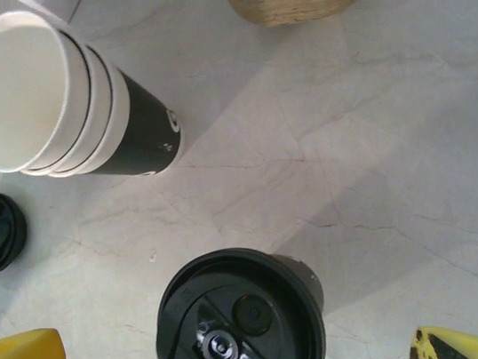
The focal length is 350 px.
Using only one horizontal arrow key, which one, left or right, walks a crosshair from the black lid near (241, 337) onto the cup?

left

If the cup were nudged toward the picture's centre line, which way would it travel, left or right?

right

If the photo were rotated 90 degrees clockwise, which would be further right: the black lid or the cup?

the cup

